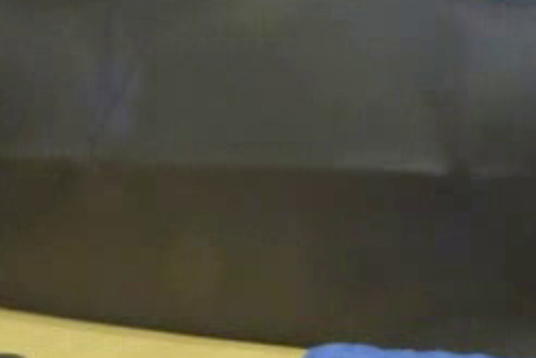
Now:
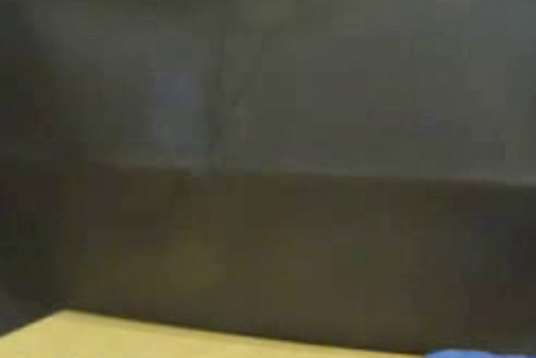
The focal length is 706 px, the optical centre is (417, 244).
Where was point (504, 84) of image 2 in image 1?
[390, 68]
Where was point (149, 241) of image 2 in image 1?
[41, 233]
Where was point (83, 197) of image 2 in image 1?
out of view
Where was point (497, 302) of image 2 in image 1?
[387, 293]
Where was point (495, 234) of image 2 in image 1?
[382, 223]
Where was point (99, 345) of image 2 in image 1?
out of view
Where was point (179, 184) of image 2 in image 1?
[68, 175]
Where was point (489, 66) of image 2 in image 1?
[375, 50]
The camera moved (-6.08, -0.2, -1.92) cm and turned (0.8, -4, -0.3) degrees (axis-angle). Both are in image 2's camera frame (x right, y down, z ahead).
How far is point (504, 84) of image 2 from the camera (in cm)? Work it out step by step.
Same point in image 1: (390, 68)
Lens distortion: too large to triangulate
Depth by eye ≈ 64.3 cm
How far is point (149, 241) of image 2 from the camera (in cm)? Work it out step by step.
Same point in image 1: (41, 233)
Lens distortion: too large to triangulate
Depth by eye ≈ 70.3 cm
